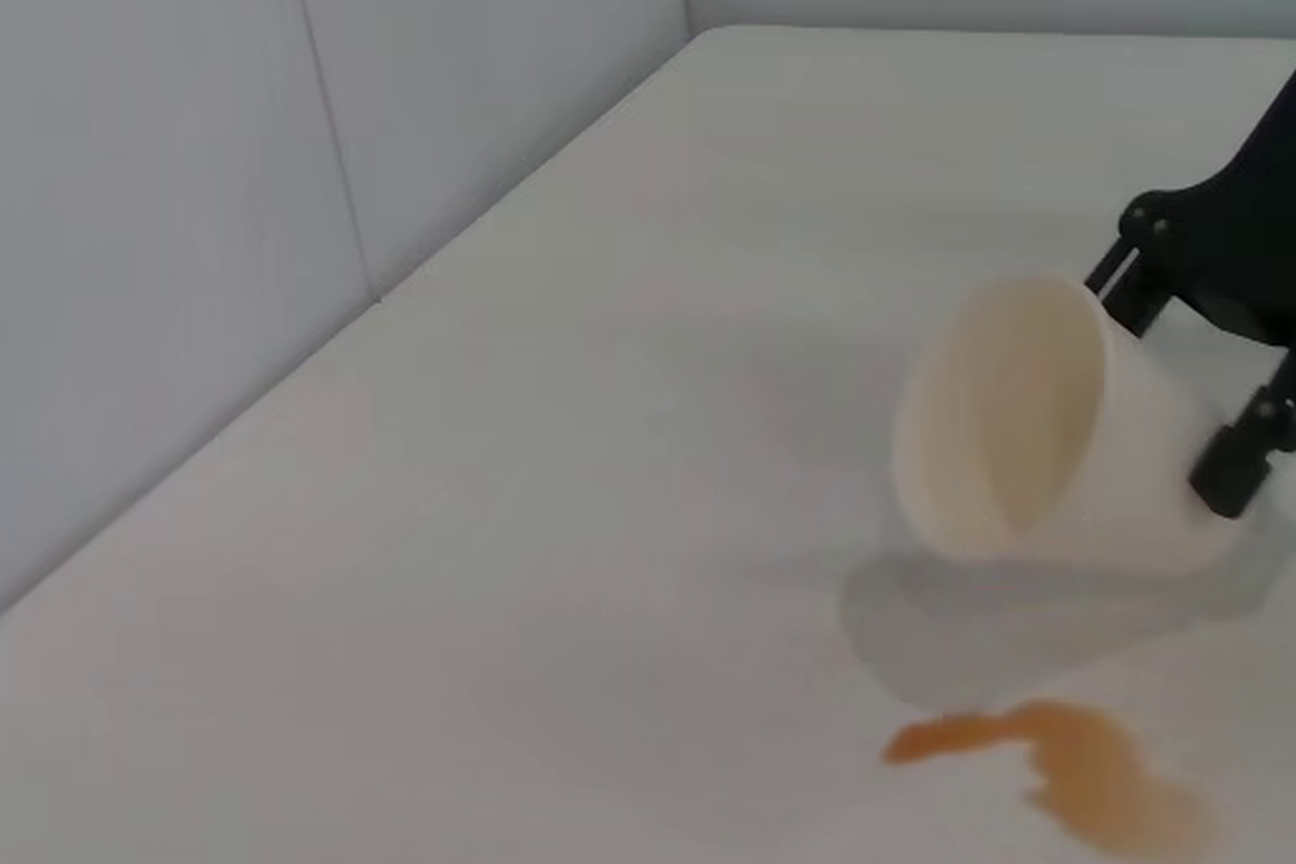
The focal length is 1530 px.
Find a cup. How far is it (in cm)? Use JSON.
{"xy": [1047, 440], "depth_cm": 41.2}
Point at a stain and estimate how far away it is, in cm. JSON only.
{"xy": [1097, 789], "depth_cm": 38.5}
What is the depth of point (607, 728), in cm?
41.6
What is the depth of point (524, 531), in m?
0.50
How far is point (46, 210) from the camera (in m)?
0.49
